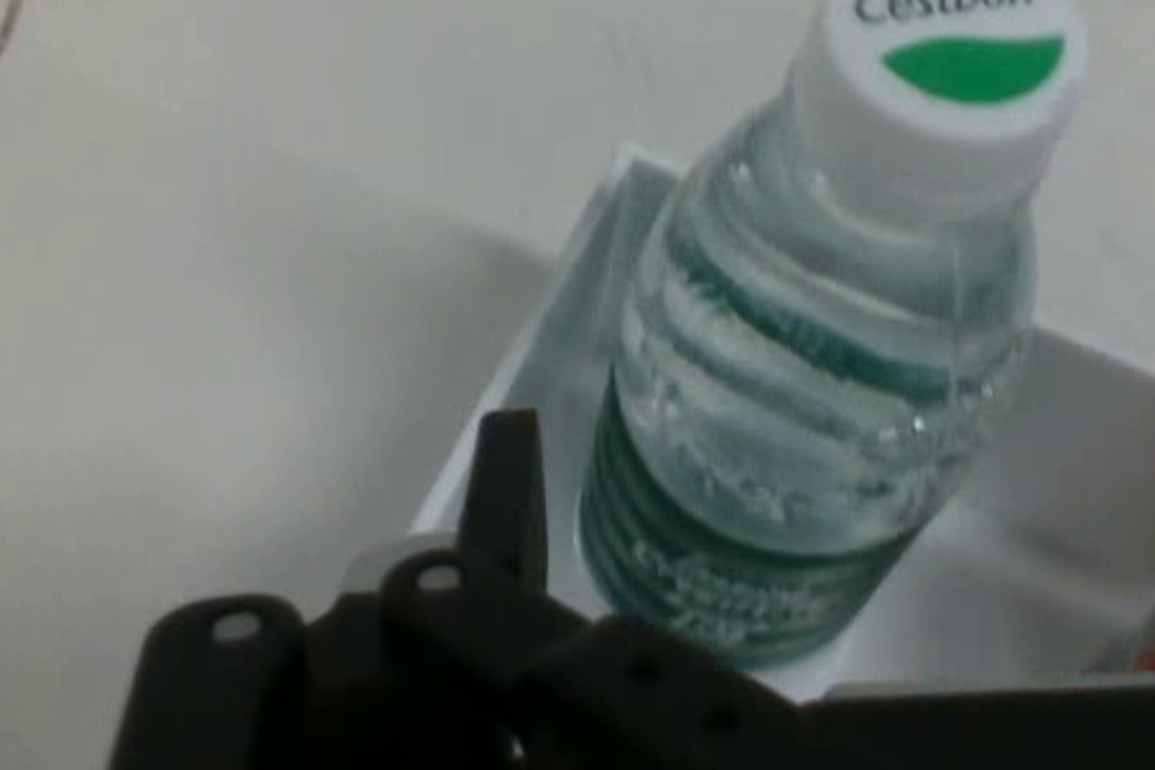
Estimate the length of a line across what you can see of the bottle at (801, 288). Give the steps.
Physical size ~ 5.6 cm
Edge pixels: (643, 240), (1021, 355)
Size in the image = sqrt((1021 - 643)**2 + (355 - 240)**2) = 395 px
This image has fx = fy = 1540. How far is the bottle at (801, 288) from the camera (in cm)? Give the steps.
Distance = focal length * physical size / size in the image = 1540 * 5.6 / 395 = 21.8 cm
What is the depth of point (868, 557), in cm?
24.0
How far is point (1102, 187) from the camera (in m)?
0.401
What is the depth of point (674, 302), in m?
0.214
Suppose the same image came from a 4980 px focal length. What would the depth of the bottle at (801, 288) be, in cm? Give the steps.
Distance = focal length * physical size / size in the image = 4980 * 5.6 / 395 = 70.6 cm
